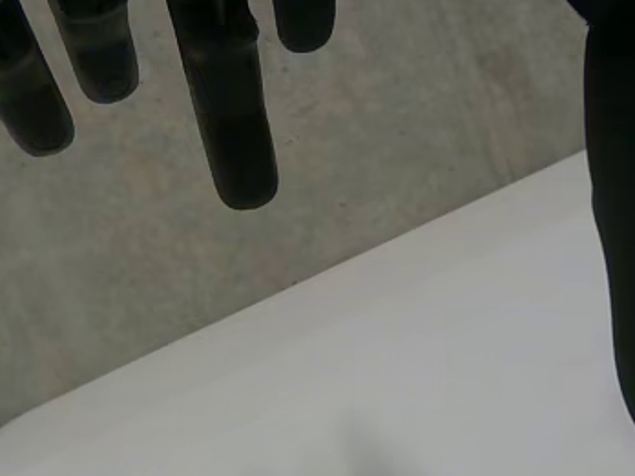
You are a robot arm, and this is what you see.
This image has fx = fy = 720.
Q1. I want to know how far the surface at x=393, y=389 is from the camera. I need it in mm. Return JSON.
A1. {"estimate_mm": 398}

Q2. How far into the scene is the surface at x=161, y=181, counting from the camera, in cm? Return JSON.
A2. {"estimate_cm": 65.6}

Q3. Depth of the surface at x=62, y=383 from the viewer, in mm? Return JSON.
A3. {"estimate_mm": 671}

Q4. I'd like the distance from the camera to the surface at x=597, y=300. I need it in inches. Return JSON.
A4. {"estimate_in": 15.4}

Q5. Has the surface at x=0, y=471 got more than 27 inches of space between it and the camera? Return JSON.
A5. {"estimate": false}

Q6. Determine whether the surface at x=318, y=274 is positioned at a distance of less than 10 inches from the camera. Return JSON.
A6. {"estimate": false}

